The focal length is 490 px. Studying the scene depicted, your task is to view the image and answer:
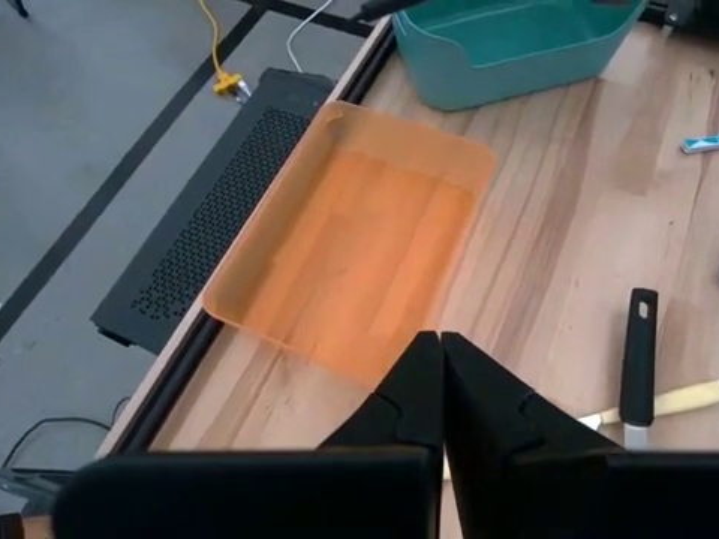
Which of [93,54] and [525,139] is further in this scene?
[93,54]

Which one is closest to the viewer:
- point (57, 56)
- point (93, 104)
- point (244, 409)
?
point (244, 409)

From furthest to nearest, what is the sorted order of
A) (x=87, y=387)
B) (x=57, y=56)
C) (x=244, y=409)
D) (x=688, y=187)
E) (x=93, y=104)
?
1. (x=57, y=56)
2. (x=93, y=104)
3. (x=87, y=387)
4. (x=688, y=187)
5. (x=244, y=409)

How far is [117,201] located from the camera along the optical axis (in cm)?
164.0

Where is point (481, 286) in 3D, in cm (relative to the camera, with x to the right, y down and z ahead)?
(12.1, 1.7, 47.1)

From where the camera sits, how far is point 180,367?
456 millimetres

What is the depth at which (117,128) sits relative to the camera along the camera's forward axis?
70.13 inches

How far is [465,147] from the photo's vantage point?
0.485m

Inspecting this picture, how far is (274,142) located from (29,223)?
126.2 cm

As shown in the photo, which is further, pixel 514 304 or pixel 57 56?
pixel 57 56

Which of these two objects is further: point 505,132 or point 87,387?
point 87,387

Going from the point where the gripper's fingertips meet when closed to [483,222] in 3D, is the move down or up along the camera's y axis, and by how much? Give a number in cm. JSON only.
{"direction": "up", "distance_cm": 7.0}

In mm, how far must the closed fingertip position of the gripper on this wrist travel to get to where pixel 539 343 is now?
367

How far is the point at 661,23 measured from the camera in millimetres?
593

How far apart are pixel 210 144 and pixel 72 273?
1.945ft

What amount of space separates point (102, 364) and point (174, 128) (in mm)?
843

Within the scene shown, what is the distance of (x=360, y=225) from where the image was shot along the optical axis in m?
0.515

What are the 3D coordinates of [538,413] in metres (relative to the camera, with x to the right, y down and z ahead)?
(0.025, 0.020, 0.066)

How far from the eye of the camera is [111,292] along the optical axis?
708 millimetres

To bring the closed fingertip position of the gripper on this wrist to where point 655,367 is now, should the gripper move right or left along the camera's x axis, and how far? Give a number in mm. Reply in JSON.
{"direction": "right", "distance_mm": 235}

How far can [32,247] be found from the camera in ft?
5.245

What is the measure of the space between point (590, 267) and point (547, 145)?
0.506 ft

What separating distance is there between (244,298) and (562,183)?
35.3 cm

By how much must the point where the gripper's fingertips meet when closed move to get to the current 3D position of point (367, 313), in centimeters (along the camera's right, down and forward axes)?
(-1.0, 2.3, 36.4)

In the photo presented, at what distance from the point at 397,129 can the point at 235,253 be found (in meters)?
0.208

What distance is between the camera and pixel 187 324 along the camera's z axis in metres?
0.478

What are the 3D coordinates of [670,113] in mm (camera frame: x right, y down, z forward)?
(361, -182, 535)
